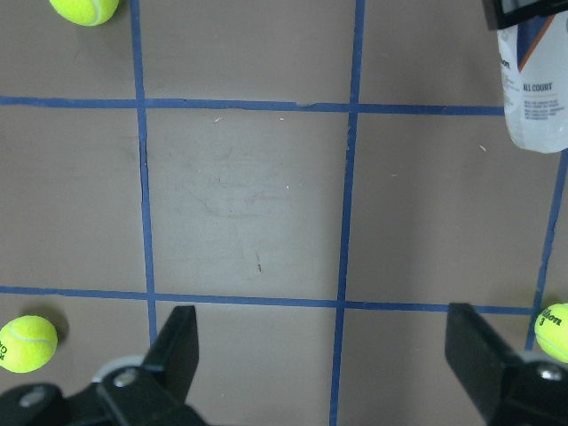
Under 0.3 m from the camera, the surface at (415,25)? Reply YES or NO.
NO
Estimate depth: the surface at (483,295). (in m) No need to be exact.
roughly 0.51 m
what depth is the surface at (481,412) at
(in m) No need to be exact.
roughly 0.12 m
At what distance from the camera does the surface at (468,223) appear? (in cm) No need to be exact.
roughly 49 cm
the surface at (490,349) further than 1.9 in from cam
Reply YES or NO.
YES
